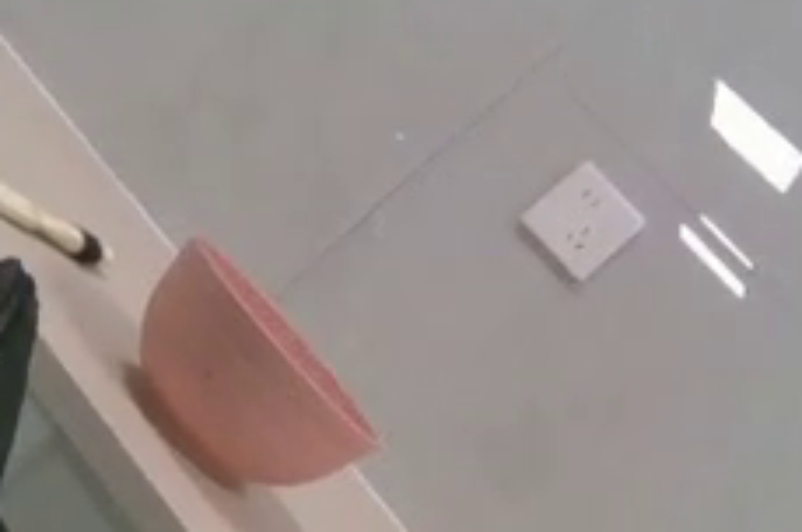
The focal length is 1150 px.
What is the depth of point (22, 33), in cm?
129.4
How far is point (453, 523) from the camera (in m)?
1.071
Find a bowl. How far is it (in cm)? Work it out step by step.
Location: (243, 369)
Edges: (151, 288), (313, 481)
Size in the image = √((313 − 151)² + (481 − 288)²) = 252 px
Physical size ≈ 12.8 cm
Distance from the camera = focal length × physical size ÷ size in the image = 1150 × 12.8 ÷ 252 = 58.4 cm
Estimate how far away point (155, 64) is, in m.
1.245
